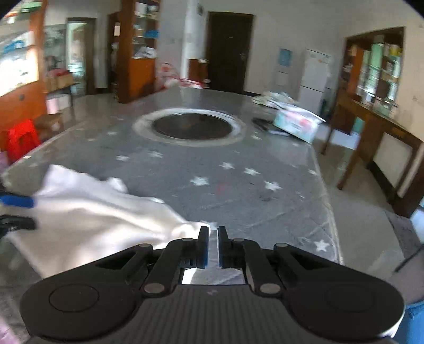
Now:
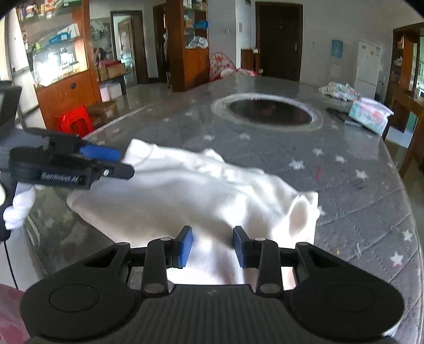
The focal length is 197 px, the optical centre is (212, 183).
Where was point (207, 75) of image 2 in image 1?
[152, 86]
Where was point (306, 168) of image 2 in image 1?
[209, 183]
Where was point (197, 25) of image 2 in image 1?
[147, 35]
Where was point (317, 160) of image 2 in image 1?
[223, 174]
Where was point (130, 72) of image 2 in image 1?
[79, 82]
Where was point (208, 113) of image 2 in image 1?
[129, 132]
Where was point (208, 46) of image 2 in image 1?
[155, 56]
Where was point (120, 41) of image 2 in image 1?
[72, 49]
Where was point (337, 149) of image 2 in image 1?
[250, 161]
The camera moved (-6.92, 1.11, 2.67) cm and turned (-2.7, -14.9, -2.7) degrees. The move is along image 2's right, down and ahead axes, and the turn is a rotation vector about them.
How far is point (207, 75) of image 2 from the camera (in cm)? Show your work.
In image 1: (152, 86)
Lens distortion: too large to triangulate
Estimated depth ≈ 350.8 cm
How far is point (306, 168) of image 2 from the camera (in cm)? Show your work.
In image 1: (209, 183)
Lens distortion: too large to triangulate
Estimated depth ≈ 28.0 cm
